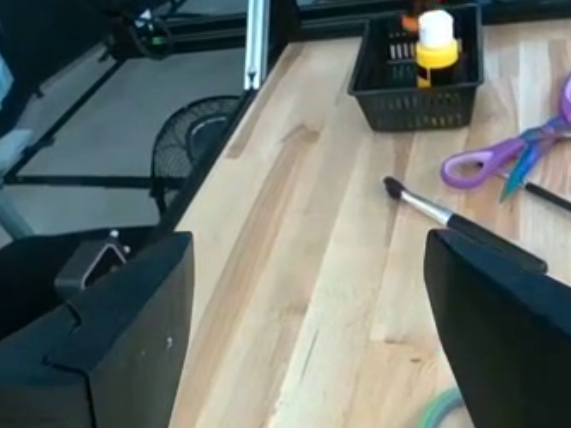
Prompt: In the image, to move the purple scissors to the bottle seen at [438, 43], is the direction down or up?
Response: up

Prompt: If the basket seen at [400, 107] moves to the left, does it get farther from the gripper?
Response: no

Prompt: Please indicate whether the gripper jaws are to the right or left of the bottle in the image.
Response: left

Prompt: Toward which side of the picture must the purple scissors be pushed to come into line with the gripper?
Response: left

